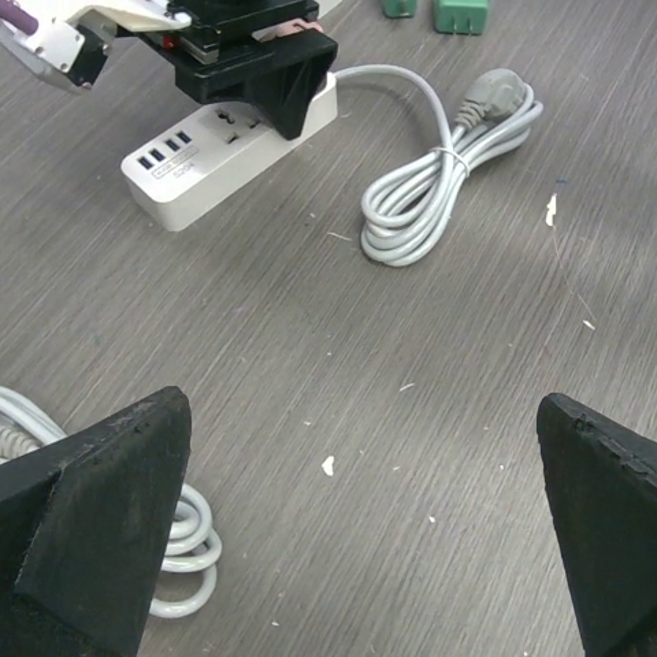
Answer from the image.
The white power strip at column 216, row 149, left of the hand or right of it?

Left

how far forward must the claw go to be level with the white power strip at column 216, row 149

256 mm

